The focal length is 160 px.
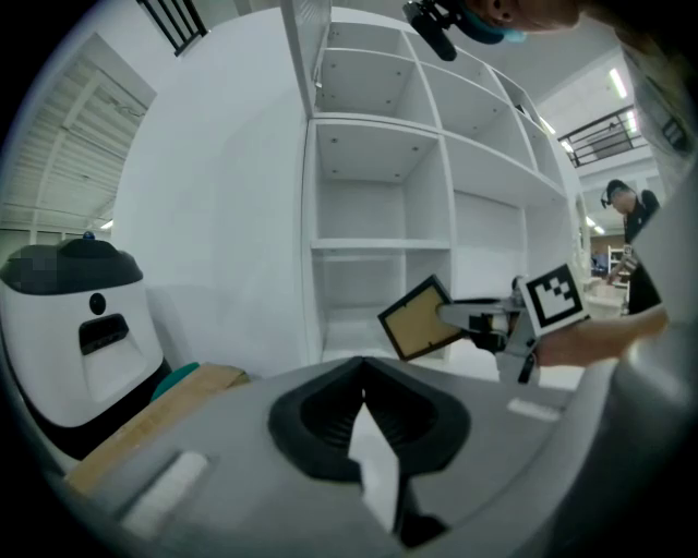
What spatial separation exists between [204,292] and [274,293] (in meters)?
0.279

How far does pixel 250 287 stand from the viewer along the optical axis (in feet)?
1.588

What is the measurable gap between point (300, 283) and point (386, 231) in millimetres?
349

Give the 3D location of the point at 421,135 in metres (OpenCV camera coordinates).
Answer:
(0.142, -0.296, 0.264)

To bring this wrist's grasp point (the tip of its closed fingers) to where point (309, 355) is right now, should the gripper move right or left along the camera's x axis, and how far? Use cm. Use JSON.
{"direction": "left", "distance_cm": 8.7}

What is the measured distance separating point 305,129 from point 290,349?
1.969ft

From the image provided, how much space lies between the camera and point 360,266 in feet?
1.689

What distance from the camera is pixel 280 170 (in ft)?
1.530

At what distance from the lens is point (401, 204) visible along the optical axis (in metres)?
0.503

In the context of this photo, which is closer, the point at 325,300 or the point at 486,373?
the point at 486,373

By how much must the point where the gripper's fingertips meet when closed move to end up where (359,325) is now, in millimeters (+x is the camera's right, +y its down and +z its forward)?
(12, 99, 406)

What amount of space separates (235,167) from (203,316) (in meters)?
0.553

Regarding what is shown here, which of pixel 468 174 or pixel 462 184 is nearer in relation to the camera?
pixel 468 174

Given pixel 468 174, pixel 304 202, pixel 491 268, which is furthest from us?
pixel 491 268

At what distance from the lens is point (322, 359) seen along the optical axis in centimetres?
33.7

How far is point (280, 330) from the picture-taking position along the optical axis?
0.504 meters

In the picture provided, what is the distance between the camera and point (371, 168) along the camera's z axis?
0.408m

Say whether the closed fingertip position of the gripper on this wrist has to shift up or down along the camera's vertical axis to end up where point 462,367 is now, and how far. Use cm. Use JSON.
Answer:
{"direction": "down", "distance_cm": 14.2}

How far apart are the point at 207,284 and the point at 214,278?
0.130 feet

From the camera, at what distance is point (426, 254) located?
377mm

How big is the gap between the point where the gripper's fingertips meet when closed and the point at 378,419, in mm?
46

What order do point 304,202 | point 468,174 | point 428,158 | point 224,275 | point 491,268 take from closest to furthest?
1. point 304,202
2. point 428,158
3. point 468,174
4. point 224,275
5. point 491,268

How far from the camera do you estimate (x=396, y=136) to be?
0.277m

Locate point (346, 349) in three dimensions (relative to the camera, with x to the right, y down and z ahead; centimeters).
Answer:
(-1.7, 17.5, 38.4)

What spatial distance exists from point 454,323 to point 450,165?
442 millimetres

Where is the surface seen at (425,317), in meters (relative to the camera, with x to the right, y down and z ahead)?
(0.125, 0.069, 0.266)
